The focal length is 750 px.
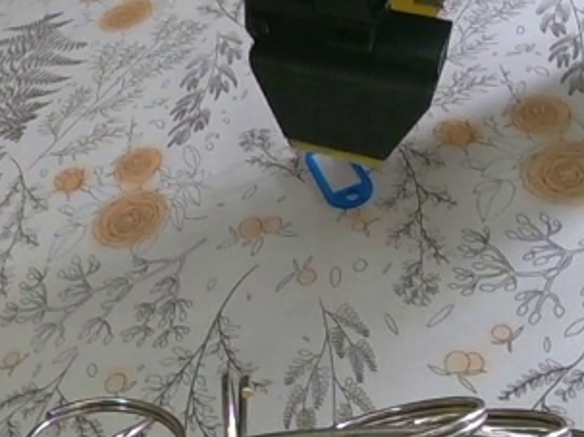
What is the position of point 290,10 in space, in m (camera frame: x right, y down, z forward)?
(-0.001, -0.064, 0.230)

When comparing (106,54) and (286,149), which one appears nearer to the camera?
(286,149)

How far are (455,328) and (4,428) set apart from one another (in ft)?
0.594

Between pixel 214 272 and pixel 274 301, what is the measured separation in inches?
1.34

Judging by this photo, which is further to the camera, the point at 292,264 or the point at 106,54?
the point at 106,54

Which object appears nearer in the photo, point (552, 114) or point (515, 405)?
point (515, 405)

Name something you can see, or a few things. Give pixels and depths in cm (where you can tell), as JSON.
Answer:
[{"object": "blue tag", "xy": [338, 179], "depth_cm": 35.3}, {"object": "keyring", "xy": [471, 422]}]

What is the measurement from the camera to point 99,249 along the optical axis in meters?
0.356

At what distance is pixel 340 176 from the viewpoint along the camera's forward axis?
0.355m

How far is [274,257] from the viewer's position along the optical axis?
12.99 inches

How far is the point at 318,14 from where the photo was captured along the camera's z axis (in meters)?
0.227

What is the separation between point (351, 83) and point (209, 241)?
0.133 m

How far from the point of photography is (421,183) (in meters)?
0.343

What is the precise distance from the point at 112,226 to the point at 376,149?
6.36 inches

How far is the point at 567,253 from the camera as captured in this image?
299 mm

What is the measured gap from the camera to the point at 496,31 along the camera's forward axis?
0.414m

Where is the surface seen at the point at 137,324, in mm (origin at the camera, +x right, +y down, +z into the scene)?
(-66, 45, 318)

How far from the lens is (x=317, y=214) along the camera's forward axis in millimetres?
343
